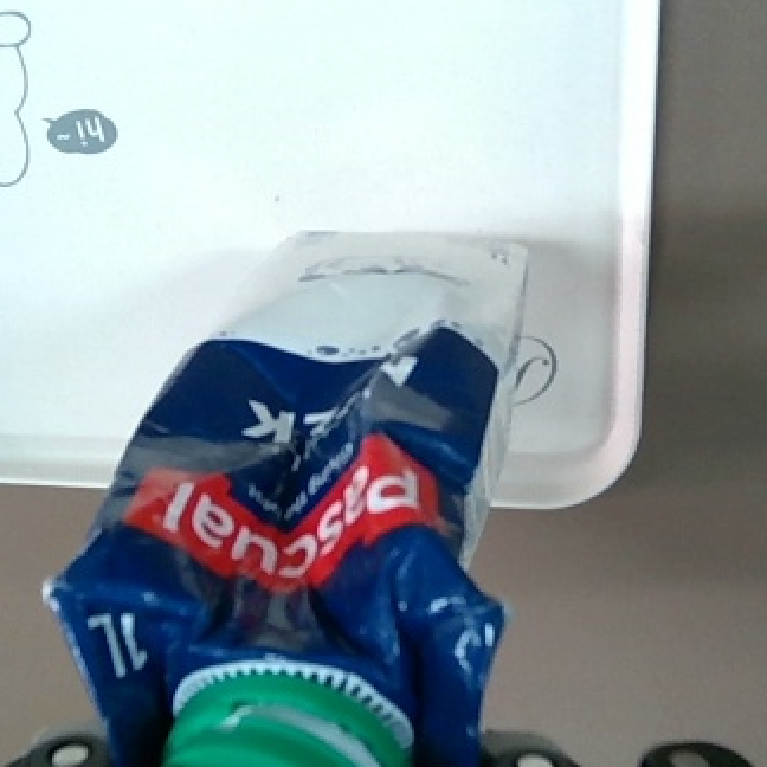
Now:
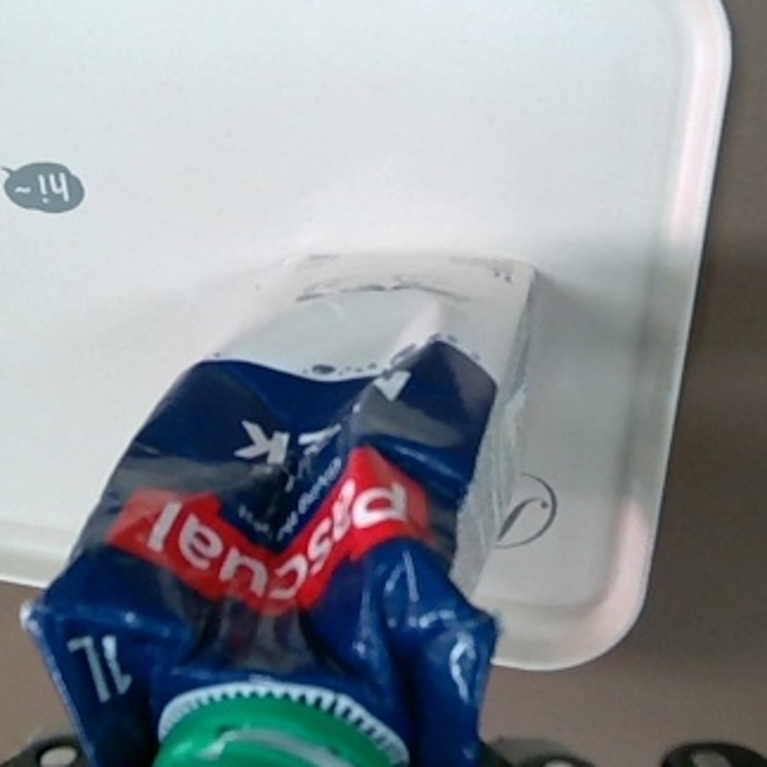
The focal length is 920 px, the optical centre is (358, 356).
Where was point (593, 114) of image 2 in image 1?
[550, 9]
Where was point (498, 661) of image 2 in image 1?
[519, 505]
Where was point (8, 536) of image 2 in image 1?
[79, 449]
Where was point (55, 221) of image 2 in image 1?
[94, 161]
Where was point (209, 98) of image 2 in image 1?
[218, 35]
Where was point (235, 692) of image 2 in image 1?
moved
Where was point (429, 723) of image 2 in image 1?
moved
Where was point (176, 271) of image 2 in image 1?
[204, 192]
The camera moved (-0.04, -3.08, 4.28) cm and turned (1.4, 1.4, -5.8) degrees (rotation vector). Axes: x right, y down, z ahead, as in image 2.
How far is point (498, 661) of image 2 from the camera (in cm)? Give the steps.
Match in image 1: (519, 505)
Lens distortion: small
With the camera's turn undone = (519, 505) rotated by (-1.4, -1.4, 5.8) degrees = (480, 542)
Parallax in y = 542 − 661 = -119 px
Pixels from centre = 542 − 356 = 186 px
Depth = (focal length × move down − pixels from centre × move ahead) / parallax = (920 × (-3.08) − 186 × 4.28) / (-119) = (-2833.6 − 796.08) / (-119) = -3629.68 / (-119) = 30.5 cm
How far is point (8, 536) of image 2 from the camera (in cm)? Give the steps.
Match in image 1: (79, 449)
Lens distortion: small
With the camera's turn undone = (79, 449) rotated by (-1.4, -1.4, 5.8) degrees = (44, 442)
Parallax in y = 442 − 536 = -94 px
Pixels from centre = 442 − 356 = 86 px
Depth = (focal length × move down − pixels from centre × move ahead) / parallax = (920 × (-3.08) − 86 × 4.28) / (-94) = (-2833.6 − 368.08) / (-94) = -3201.68 / (-94) = 34.1 cm
